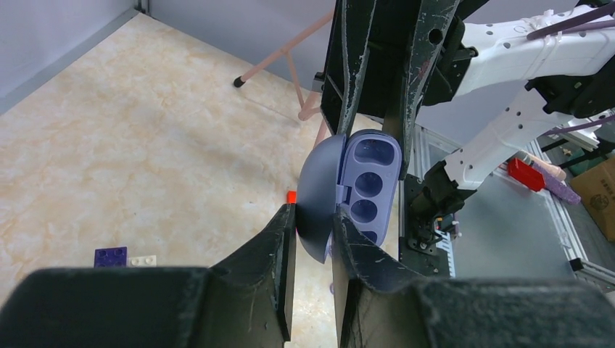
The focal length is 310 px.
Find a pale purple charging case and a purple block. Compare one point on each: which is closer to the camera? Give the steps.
Pale purple charging case: pixel (349, 175), depth: about 14.7 cm
Purple block: pixel (109, 257), depth: about 35.3 cm
Depths: 14.7 < 35.3
Closer: pale purple charging case
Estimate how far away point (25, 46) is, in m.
0.513
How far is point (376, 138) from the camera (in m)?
0.146
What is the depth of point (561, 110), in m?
0.414
